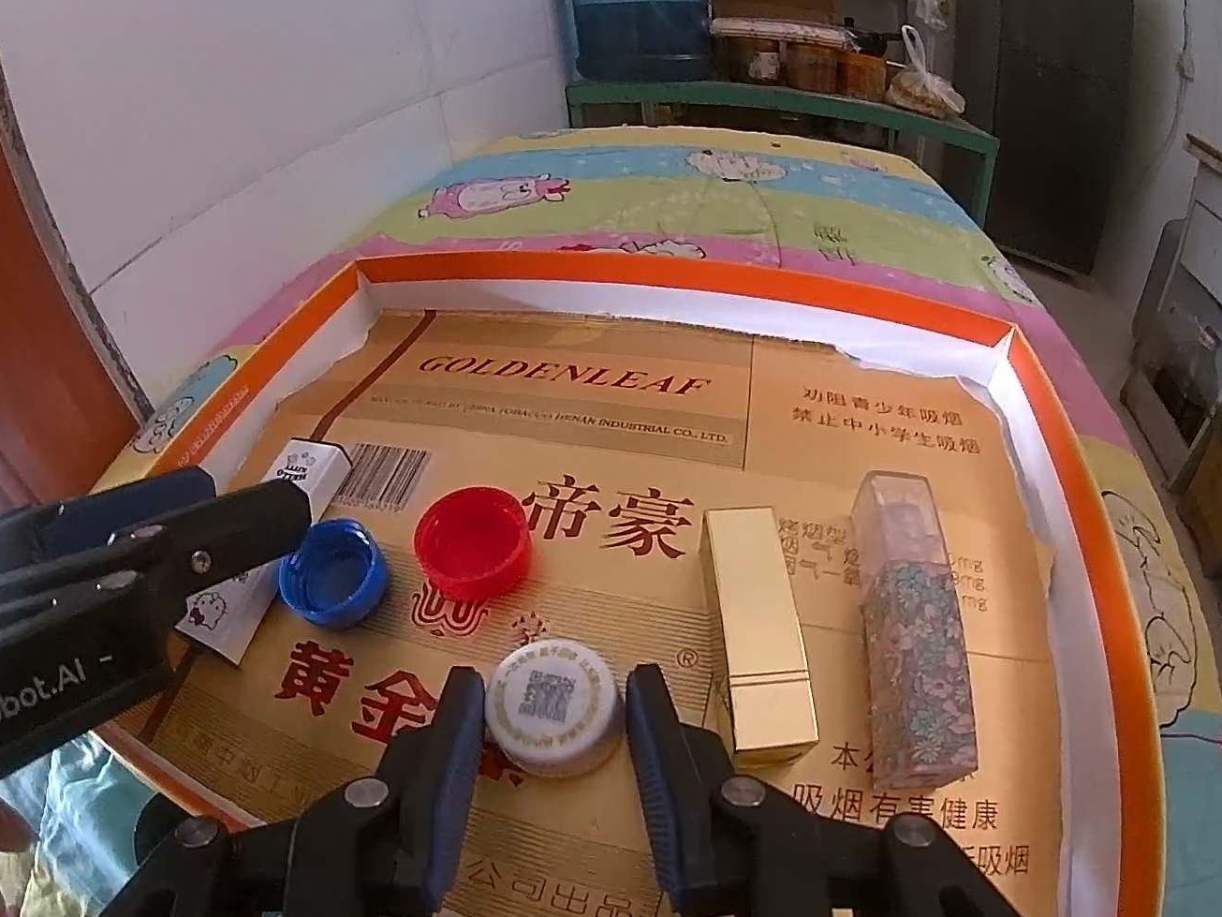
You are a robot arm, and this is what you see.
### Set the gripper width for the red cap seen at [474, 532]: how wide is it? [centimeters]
3.0 cm.

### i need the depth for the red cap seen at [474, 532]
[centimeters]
15.4 cm.

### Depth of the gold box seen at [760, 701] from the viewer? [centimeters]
10.7 cm.

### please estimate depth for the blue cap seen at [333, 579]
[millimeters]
154 mm.

